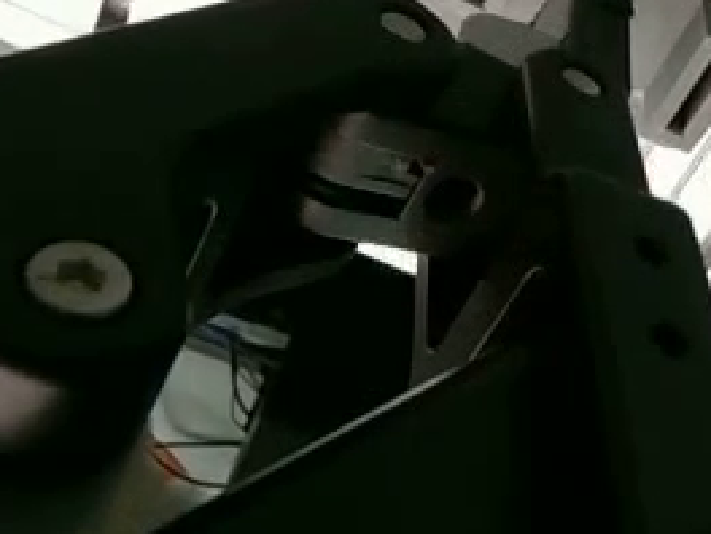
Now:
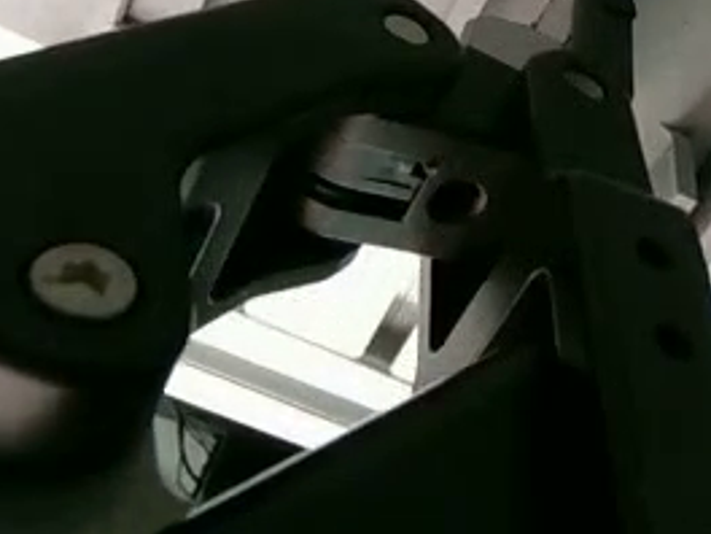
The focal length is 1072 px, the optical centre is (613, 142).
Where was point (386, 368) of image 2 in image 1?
hidden
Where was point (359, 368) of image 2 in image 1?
hidden
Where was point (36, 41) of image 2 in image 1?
out of view
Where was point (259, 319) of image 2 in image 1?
hidden
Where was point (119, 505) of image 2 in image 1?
on the gripper
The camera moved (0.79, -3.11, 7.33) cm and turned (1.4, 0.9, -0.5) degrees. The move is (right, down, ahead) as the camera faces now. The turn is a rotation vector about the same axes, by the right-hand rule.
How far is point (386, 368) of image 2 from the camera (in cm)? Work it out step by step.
Match in image 1: hidden, so can't triangulate
Depth ~ 27.8 cm
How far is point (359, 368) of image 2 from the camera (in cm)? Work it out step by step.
Match in image 1: hidden, so can't triangulate
Depth ~ 27.6 cm
